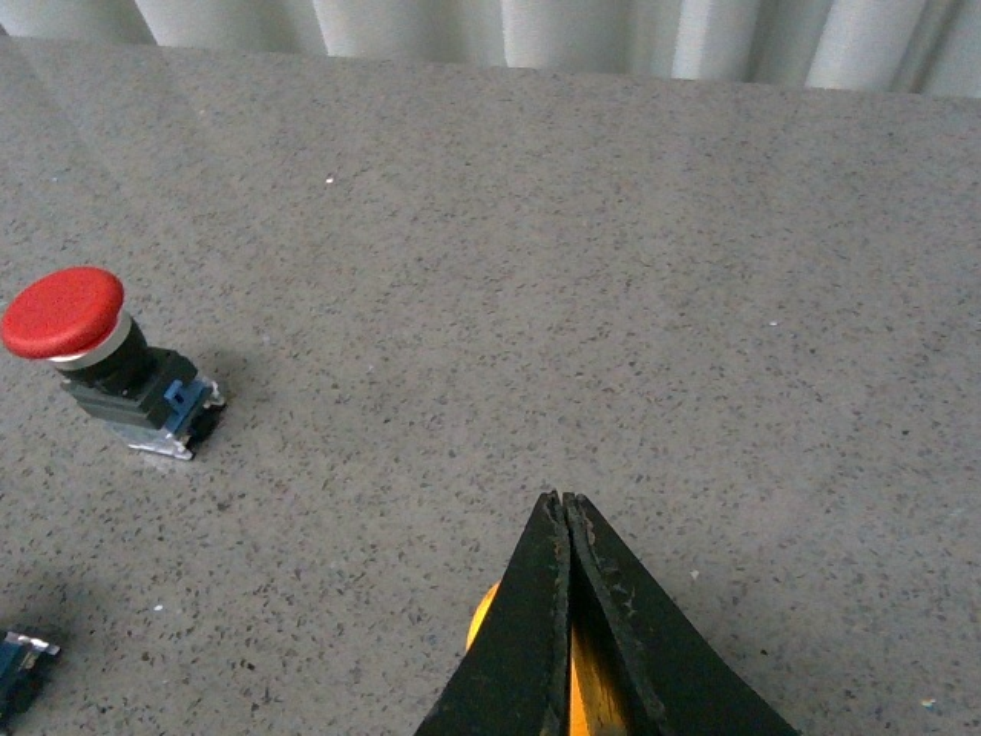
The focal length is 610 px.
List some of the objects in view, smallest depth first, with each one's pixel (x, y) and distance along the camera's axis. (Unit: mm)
1. red push button switch: [72, 310], 194 mm
2. black plastic part: [127, 365], 212 mm
3. black plastic part: [144, 405], 219 mm
4. black plastic part: [204, 422], 262 mm

